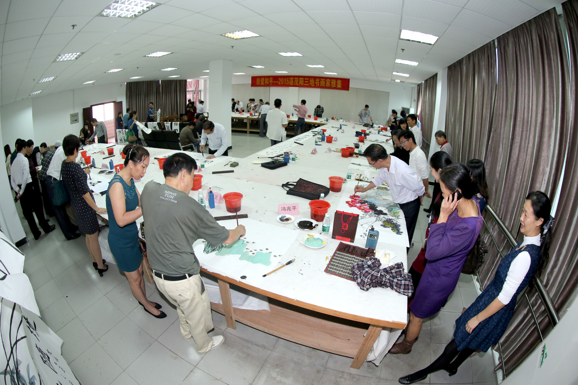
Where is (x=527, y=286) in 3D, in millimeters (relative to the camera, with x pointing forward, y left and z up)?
(1854, -1627, -640)

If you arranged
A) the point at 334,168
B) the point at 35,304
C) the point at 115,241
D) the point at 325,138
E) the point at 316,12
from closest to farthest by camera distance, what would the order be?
the point at 35,304, the point at 115,241, the point at 316,12, the point at 334,168, the point at 325,138

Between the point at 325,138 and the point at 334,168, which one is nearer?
the point at 334,168

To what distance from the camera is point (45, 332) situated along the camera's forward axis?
1.03 metres

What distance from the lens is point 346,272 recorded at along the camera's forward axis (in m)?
1.98

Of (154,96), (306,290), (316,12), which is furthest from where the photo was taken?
(154,96)

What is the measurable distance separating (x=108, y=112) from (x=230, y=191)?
1426 centimetres

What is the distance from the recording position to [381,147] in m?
2.68

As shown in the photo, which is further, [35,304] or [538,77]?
[538,77]

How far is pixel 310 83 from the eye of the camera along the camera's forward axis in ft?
48.0

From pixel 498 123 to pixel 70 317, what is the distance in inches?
205

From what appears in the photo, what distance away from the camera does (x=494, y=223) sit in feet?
10.1

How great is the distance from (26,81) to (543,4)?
815cm

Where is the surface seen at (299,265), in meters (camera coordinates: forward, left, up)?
(2.07, -0.08, -0.55)

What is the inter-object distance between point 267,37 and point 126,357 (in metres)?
5.36

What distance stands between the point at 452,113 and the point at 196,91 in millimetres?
15651

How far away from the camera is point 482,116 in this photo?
425cm

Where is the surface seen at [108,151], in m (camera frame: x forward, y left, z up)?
(4.93, 3.28, 0.74)

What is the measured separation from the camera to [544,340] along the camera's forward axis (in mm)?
1204

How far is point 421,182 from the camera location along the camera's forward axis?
2.96 m

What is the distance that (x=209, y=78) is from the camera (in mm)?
8602

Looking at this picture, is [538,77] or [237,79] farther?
[237,79]

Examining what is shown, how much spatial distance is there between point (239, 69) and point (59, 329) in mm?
11104
